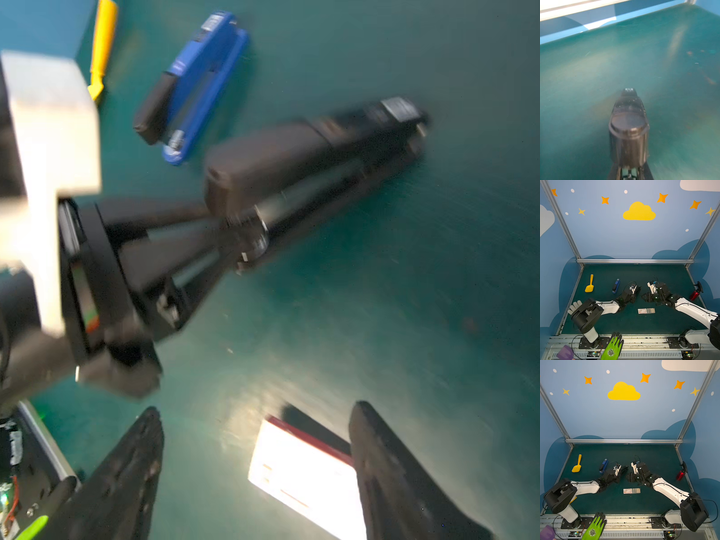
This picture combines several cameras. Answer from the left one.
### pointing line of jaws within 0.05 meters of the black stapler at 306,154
no

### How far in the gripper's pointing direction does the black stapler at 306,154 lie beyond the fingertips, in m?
roughly 0.093 meters

